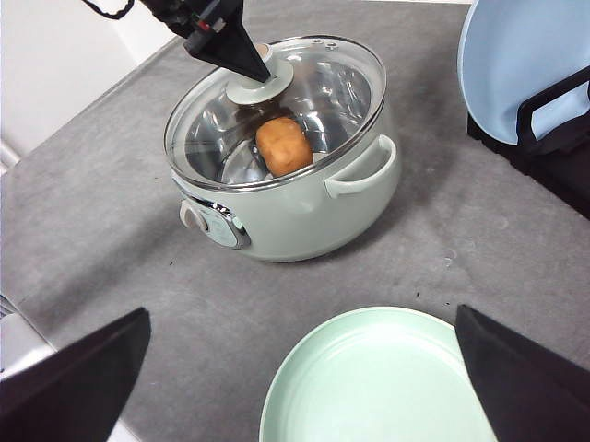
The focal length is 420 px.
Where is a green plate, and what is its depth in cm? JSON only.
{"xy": [378, 375], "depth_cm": 36.4}
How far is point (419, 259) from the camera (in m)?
0.433
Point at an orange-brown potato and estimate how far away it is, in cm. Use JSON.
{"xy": [281, 142], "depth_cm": 45.7}
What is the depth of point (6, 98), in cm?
135.0
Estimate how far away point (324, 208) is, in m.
0.387
